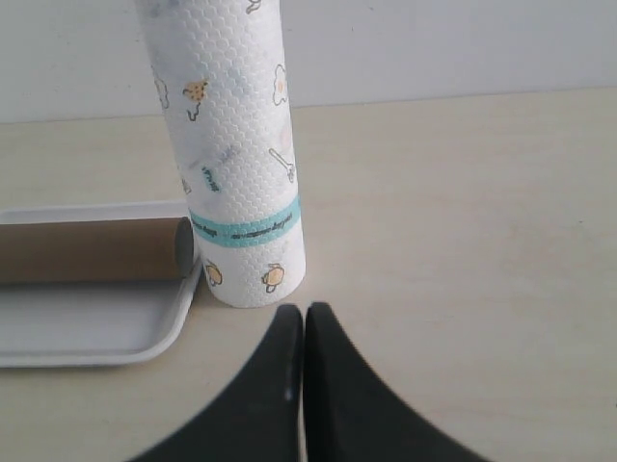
**Question:** Of right or left, which half of the picture contains the paper towel roll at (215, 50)?
**Answer:** left

**Question:** Sharing only one half of the picture, right or left, which half would mostly leave out the paper towel roll?
**Answer:** right

